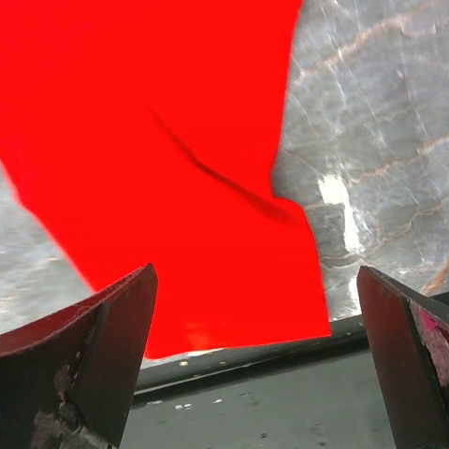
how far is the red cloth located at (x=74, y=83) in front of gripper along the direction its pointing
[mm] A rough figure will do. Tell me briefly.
122 mm in the pointing direction.
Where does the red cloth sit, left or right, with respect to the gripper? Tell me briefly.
Left.
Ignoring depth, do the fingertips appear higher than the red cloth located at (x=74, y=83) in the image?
No.
